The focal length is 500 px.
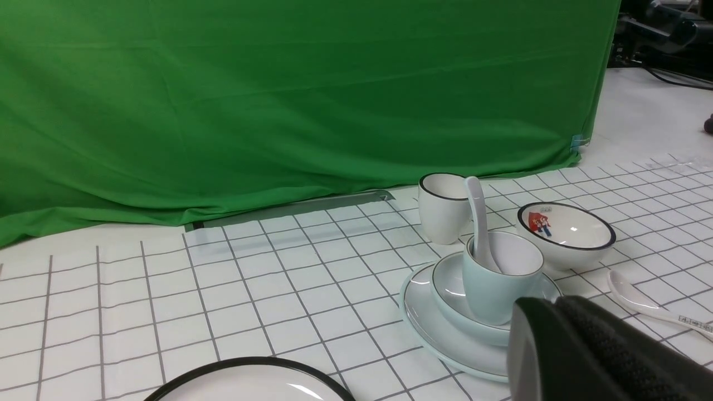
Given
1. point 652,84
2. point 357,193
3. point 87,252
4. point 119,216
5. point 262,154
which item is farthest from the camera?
point 652,84

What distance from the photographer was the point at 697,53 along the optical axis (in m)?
1.582

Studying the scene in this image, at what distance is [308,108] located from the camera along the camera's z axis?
68.2 cm

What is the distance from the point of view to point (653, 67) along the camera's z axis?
163.9 cm

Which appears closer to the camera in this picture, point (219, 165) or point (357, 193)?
point (219, 165)

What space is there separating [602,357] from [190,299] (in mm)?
484

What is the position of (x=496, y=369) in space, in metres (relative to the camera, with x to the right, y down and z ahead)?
(0.123, 0.145, 0.451)

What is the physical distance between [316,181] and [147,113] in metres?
0.238

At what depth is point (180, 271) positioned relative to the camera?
0.558 meters

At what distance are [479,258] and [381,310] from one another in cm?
11.6

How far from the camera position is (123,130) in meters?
0.600

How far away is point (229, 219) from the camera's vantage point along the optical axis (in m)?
0.659

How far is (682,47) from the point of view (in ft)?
4.832

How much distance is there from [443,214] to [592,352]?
525mm

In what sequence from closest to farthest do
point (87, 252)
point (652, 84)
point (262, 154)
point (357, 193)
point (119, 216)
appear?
point (87, 252) < point (119, 216) < point (262, 154) < point (357, 193) < point (652, 84)

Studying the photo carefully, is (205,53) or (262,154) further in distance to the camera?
(262,154)

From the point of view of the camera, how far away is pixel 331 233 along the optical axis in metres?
0.651

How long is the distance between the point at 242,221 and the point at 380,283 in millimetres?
209

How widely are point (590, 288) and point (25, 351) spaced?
0.586 m

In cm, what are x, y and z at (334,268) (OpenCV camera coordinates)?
(-2.8, 7.2, 58.5)

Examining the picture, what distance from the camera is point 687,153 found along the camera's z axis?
102.7 centimetres

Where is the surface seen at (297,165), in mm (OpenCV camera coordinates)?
(-85, -58, 701)

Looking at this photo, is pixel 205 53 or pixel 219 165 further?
pixel 219 165
